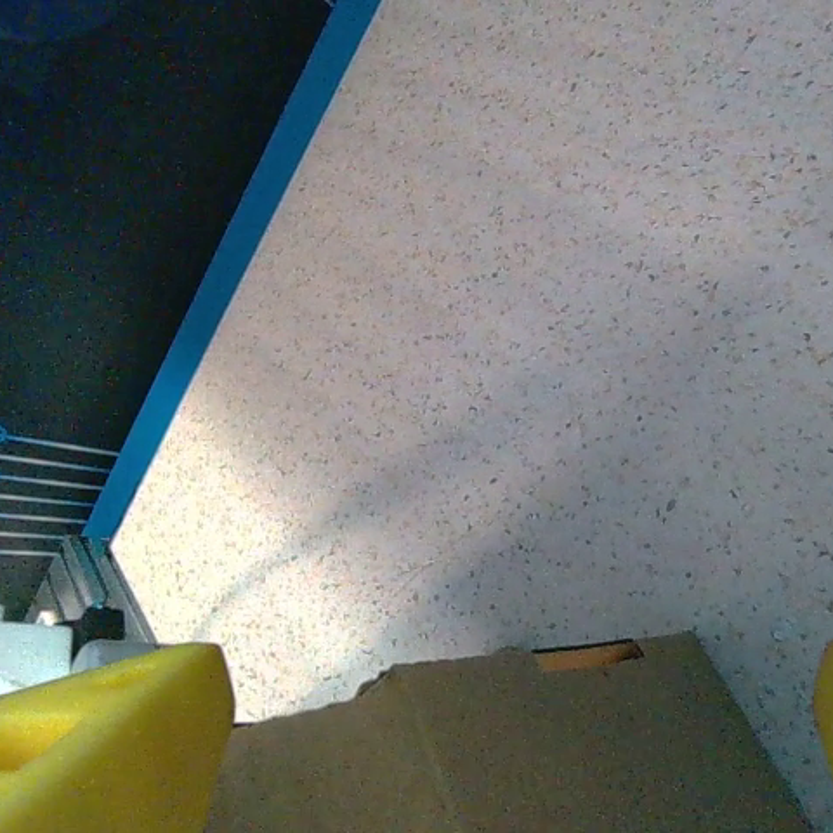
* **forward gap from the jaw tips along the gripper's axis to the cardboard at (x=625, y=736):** 7 centimeters
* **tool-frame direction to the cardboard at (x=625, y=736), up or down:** Down
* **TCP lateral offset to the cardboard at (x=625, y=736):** Right 3 centimeters
